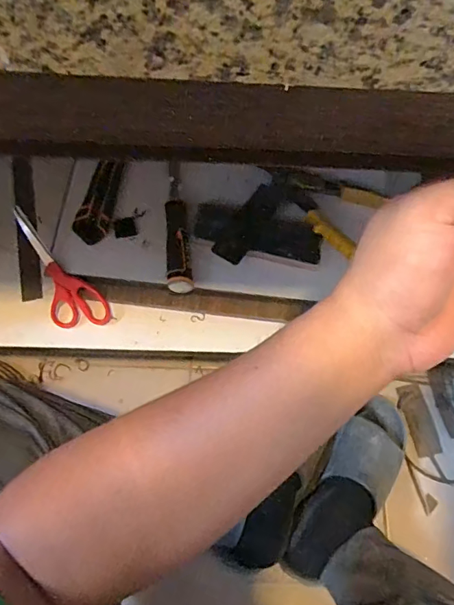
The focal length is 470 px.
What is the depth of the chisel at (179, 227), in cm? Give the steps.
Edges: (169, 162), (181, 294)
Actual size parallel to the image plane ≈ 17.7 cm
Size in pixels = sqrt((181 - 169)^2 + (294 - 162)^2) = 133 px
Distance from the camera = focal length * actual size / size in pixels = 470 * 17.7 / 133 = 62.5 cm
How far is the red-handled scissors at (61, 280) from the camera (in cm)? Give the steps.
Edges: (13, 212), (112, 317)
Actual size parallel to the image plane ≈ 19.3 cm
Size in pixels = sqrt((112 - 13)^2 + (317 - 212)^2) = 144 px
Distance from the camera = focal length * actual size / size in pixels = 470 * 19.3 / 144 = 63.0 cm
